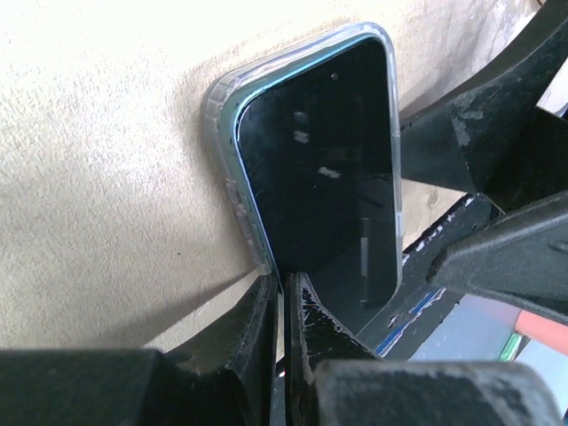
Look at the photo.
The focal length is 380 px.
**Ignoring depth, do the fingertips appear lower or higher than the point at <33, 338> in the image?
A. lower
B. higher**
B.

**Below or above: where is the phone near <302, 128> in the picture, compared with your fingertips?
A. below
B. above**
B.

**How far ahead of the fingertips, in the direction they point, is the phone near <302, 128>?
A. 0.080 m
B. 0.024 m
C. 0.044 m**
B.

